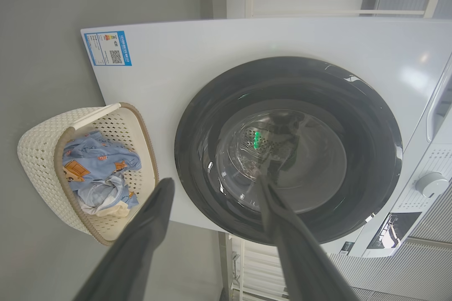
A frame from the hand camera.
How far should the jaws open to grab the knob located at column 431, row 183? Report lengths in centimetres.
5.3 centimetres.
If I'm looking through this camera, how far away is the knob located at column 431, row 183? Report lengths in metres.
0.383 metres.
